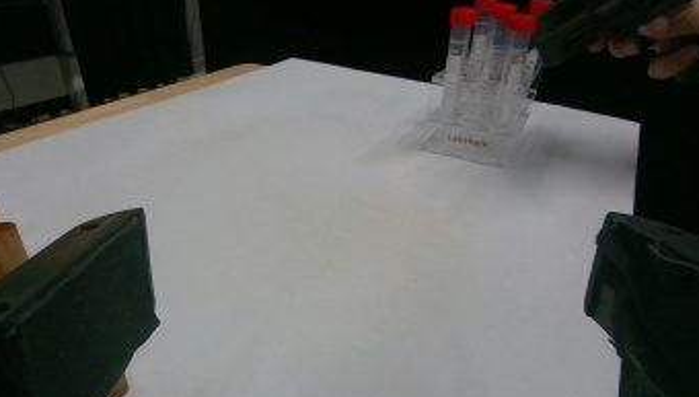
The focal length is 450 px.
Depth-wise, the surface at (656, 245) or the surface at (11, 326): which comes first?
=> Checking the surface at (656, 245) against the surface at (11, 326), the one with less depth is the surface at (11, 326).
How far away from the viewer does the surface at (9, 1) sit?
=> The surface at (9, 1) has a depth from the camera of 159.9 cm.
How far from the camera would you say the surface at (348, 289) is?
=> In this image, the depth of the surface at (348, 289) is roughly 26.2 cm.
